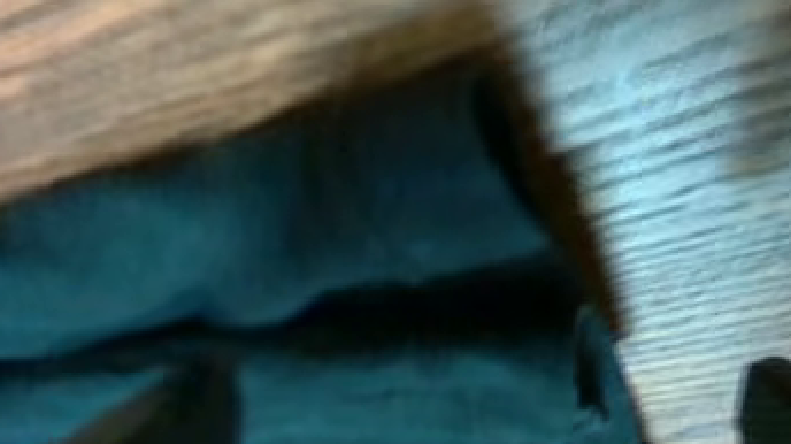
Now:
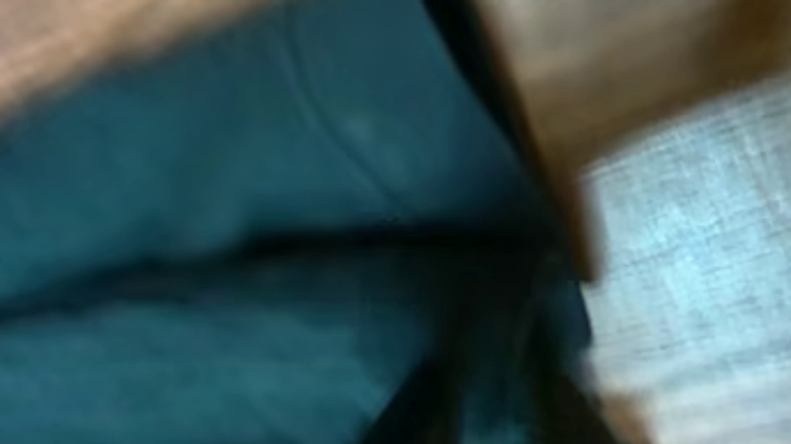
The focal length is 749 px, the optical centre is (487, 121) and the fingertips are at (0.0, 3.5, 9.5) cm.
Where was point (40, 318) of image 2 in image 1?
[76, 377]
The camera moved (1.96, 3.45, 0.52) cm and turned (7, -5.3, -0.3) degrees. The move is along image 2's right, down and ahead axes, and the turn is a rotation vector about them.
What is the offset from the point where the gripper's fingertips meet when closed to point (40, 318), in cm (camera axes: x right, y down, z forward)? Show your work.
Match in image 1: (76, 377)
Lens distortion: small
Without the rotation = (76, 377) rotated by (-7, 5.3, 0.3) degrees = (143, 467)
Parallax in y = 467 − 318 = 149 px
Pixels from centre = 467 − 121 = 346 px
Depth = (focal length × move down − pixels from centre × move ahead) ÷ parallax = (749 × 3.45 − 346 × 0.52) ÷ 149 = (2584.05 − 179.92) ÷ 149 = 2404.13 ÷ 149 = 16.1 cm
Right of the camera = (x − centre x) × depth ÷ focal length = (40 − 487) × 16.1 ÷ 749 = -9.6 cm
Down from the camera = (y − centre y) × depth ÷ focal length = (318 − 121) × 16.1 ÷ 749 = 4.2 cm
Offset = (right, down, depth) − fingertips = (-9.6, 4.2, 16.1) − (0.0, 3.5, 9.5) = (-9.6, 0.7, 6.6) cm
Would the fingertips close on that exact spot? no
